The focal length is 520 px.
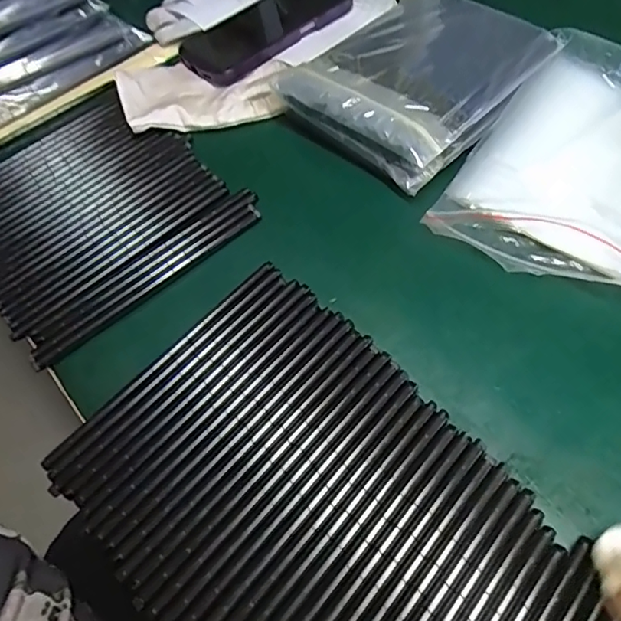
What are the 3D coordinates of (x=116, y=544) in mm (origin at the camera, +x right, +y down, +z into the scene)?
(-96, 117, 279)

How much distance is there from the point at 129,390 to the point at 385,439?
0.15 meters

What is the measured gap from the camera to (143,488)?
29.2 cm

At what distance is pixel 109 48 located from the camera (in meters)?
0.52

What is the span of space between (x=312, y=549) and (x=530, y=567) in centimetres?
10.3

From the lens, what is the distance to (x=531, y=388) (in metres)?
0.29

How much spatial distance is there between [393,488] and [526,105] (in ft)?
0.98

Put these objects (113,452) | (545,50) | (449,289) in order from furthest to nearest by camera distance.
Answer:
(545,50), (449,289), (113,452)

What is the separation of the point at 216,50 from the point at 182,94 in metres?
0.08

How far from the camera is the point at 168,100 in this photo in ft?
1.53

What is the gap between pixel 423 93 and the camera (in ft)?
1.21

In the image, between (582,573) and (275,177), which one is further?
(275,177)

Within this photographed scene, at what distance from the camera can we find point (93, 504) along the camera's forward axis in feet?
0.95

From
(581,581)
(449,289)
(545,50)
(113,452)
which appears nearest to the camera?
(581,581)

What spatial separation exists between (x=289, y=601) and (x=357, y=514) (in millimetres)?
49

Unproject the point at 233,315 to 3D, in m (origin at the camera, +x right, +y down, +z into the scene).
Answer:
(-0.048, 0.003, 0.343)

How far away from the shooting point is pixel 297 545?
0.862 feet

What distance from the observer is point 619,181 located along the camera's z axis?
328mm

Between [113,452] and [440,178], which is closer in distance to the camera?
[113,452]

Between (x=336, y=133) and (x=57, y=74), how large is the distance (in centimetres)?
29.3

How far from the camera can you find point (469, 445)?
27.4cm

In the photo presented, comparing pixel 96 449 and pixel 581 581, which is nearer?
pixel 581 581

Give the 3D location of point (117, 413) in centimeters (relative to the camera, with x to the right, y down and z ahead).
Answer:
(-11.1, 5.9, 31.8)
